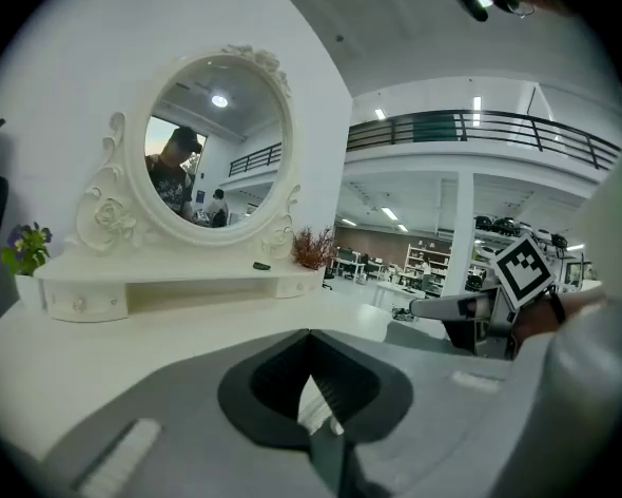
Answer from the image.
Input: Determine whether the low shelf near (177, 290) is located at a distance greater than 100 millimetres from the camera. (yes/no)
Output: Yes
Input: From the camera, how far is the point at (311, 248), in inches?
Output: 25 inches
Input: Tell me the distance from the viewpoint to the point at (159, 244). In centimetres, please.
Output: 29 centimetres
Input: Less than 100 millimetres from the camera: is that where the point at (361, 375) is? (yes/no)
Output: Yes
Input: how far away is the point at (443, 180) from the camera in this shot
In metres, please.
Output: 2.15 metres
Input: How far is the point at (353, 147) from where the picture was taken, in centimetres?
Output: 293 centimetres
